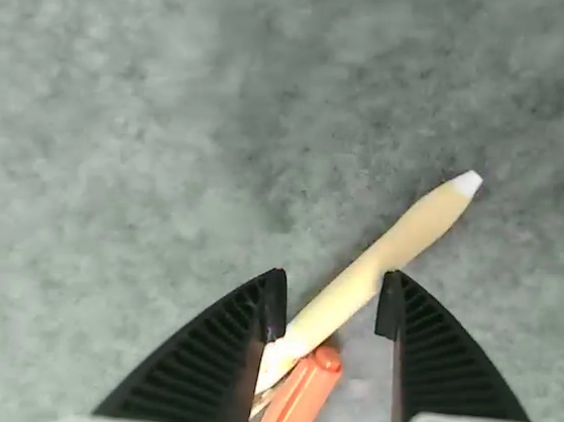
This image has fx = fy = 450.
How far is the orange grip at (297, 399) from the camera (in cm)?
14.4
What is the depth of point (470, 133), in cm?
12.3
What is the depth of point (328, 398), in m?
0.157
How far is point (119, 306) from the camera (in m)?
0.159
